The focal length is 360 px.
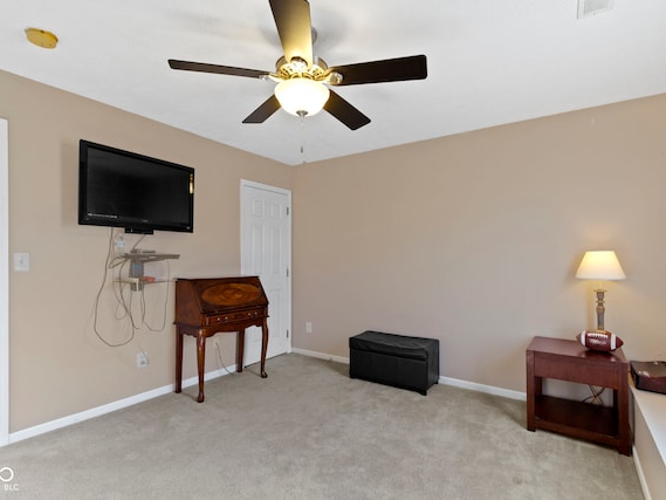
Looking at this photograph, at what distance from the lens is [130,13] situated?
1794 millimetres

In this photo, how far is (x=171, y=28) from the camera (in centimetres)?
191

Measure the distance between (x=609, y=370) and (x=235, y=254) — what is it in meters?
3.30

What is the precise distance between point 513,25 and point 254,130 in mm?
2269

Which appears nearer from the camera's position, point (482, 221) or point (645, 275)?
point (645, 275)

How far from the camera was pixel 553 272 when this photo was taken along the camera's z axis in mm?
2935

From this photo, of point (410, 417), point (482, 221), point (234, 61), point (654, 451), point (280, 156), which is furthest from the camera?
point (280, 156)

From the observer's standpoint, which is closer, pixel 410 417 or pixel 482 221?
pixel 410 417

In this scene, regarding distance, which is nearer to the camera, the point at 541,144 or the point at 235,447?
the point at 235,447

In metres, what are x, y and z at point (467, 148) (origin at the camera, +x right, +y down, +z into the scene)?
(1.26, -0.95, 3.35)

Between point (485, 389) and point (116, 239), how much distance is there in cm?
339

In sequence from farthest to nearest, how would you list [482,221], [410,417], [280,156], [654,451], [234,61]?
[280,156] > [482,221] > [410,417] > [234,61] > [654,451]

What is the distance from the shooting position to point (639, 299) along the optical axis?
259 centimetres

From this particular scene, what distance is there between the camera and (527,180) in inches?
121

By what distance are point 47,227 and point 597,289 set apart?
401 cm

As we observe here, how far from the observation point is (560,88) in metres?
2.50

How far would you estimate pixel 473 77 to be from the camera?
237 cm

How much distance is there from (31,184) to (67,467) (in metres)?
1.80

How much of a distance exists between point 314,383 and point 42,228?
8.17ft

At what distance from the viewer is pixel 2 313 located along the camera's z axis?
233 centimetres

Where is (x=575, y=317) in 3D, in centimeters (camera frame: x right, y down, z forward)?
(192, 54, 284)

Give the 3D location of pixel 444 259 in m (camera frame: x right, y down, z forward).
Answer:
(1.08, 0.09, 3.48)

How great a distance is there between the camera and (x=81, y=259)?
8.92 feet
